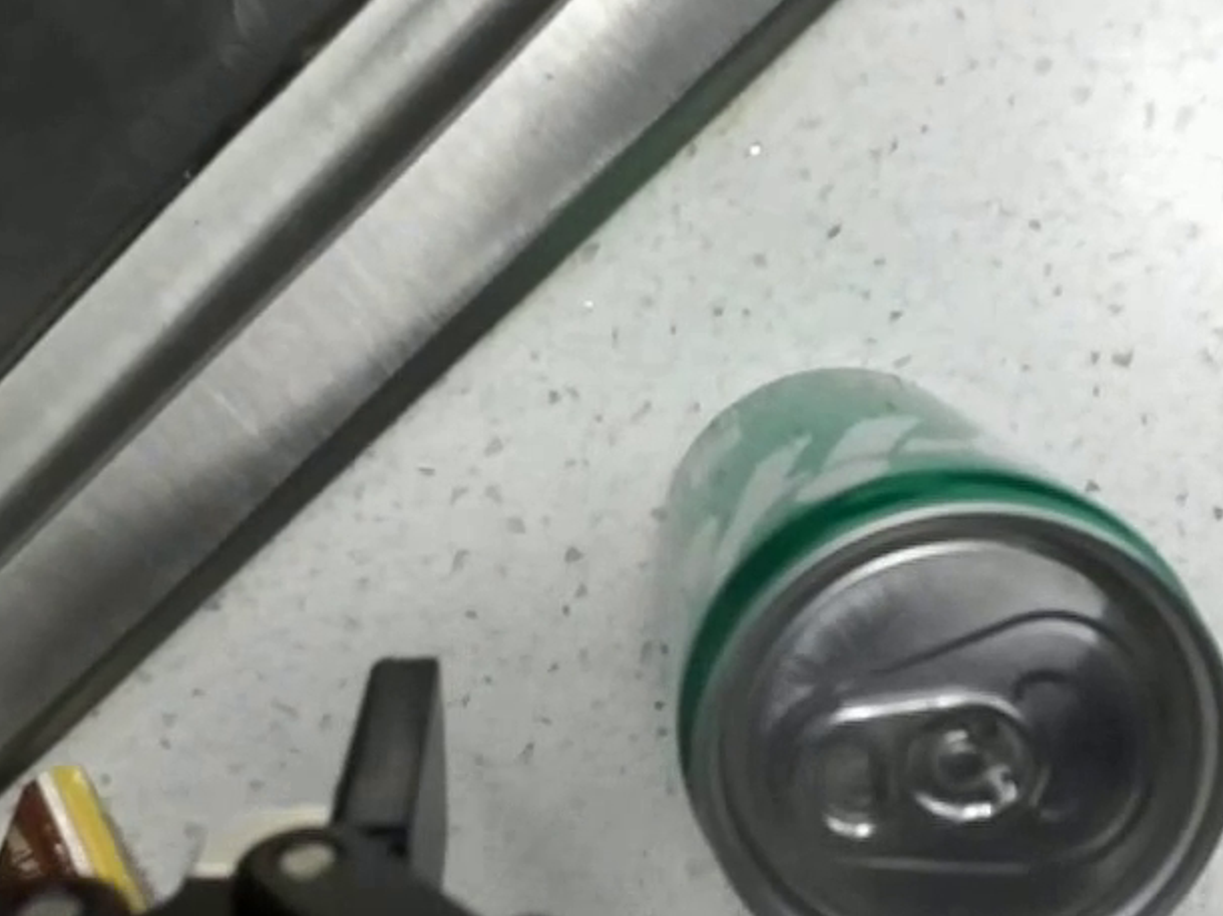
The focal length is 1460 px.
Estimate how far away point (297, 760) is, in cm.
26.1
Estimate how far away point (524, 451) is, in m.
0.25
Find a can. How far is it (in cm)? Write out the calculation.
Position in the image: (953, 690)
Opposite edges: (677, 710), (1216, 647)
Size in pixels = sqrt((1216 - 677)**2 + (710 - 647)**2) = 543 px
Actual size ~ 5.3 cm
Depth = focal length * actual size / size in pixels = 1460 * 5.3 / 543 = 14.3 cm
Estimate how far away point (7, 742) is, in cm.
25.9
